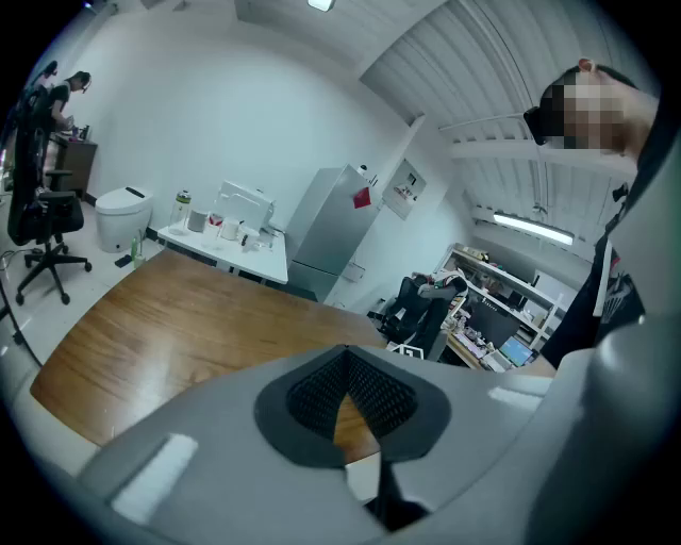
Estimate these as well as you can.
depth check: the surface at (377,243) vs the surface at (345,312), which is farther
Use a full sentence. -> In this photo, of the surface at (377,243) and the surface at (345,312), the more distant one is the surface at (377,243).
Is it more than 0.15 m from the camera to the surface at (238,336)? -> Yes
Need the closer of the surface at (453,260) and the surface at (455,186) to the camera. Use a full sentence. -> In this photo, of the surface at (453,260) and the surface at (455,186), the one closer to the camera is the surface at (455,186).
For this image, is the surface at (308,285) less than 2.1 m away from the camera? -> Yes
Depth reading at the surface at (432,187)? Use a full sentence. -> The range from the camera to the surface at (432,187) is 1.95 m.
Compute the norm of the vector from the surface at (308,285) to the surface at (377,243). Use a full sentence. -> The actual distance between the surface at (308,285) and the surface at (377,243) is close to 1.05 m.
